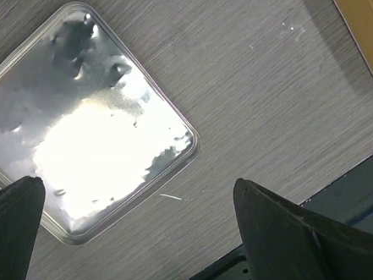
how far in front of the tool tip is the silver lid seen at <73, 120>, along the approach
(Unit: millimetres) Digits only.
142
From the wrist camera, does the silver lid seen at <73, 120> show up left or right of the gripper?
left
